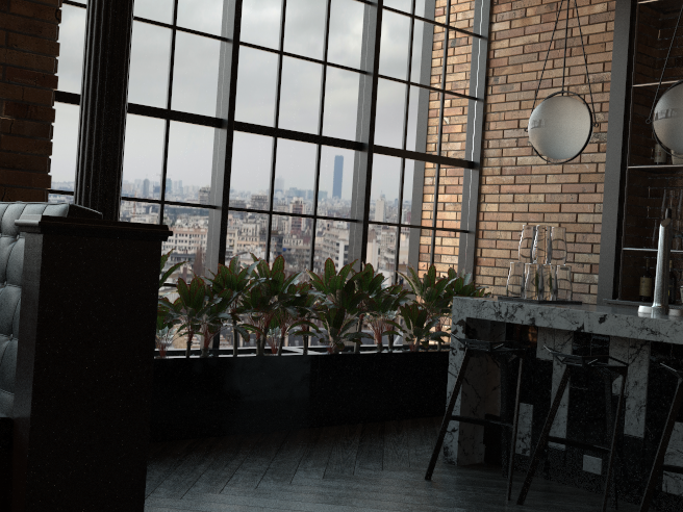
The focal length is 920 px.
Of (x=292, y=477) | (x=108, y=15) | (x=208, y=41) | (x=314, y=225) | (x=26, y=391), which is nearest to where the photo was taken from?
(x=26, y=391)

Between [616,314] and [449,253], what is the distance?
122 inches

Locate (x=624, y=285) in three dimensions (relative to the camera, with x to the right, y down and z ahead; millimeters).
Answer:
(2000, 209, 6652)

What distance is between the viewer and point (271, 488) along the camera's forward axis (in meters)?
4.23

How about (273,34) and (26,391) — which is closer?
(26,391)

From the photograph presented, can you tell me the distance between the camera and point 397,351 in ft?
20.5

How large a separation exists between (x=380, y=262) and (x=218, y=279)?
1784mm

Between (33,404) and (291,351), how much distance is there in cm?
306

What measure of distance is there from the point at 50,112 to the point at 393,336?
10.4ft

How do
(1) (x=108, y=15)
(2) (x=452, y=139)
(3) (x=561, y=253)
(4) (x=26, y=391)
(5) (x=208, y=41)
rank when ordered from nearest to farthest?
(4) (x=26, y=391), (1) (x=108, y=15), (3) (x=561, y=253), (5) (x=208, y=41), (2) (x=452, y=139)

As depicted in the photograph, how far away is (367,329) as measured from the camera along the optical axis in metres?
6.80

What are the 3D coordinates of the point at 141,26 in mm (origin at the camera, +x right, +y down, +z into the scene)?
(-1198, -1372, 5450)

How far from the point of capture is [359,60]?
21.8ft

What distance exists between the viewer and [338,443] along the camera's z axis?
5.33 m

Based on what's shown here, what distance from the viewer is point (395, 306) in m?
6.53

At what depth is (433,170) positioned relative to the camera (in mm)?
7200

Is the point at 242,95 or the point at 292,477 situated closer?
the point at 292,477

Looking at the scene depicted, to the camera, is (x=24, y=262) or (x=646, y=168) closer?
(x=24, y=262)

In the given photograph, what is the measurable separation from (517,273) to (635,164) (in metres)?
2.11

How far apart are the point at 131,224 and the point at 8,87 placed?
2.13 metres

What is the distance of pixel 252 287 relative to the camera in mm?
5463

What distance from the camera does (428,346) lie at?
623 cm

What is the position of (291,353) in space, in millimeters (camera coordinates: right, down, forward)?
(-321, 615, 5838)
